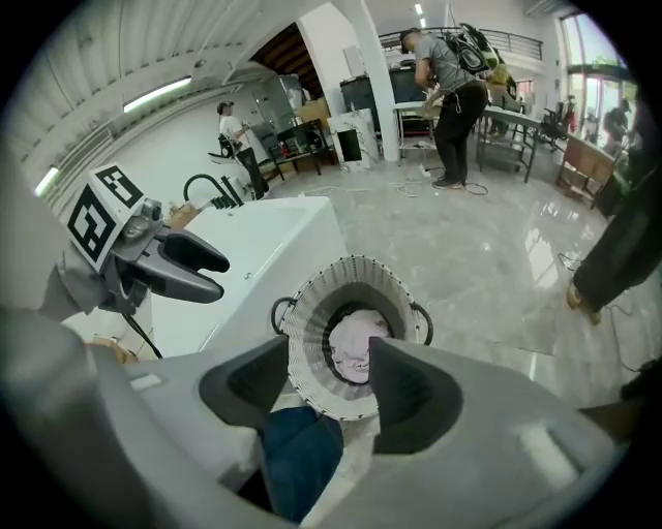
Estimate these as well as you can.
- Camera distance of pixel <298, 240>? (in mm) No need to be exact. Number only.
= 438
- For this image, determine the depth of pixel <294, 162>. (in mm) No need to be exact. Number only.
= 2902
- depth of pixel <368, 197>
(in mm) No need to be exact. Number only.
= 1491
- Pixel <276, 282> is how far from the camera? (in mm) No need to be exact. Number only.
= 408
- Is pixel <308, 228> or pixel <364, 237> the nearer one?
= pixel <308, 228>
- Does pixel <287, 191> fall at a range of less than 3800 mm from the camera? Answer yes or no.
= Yes.
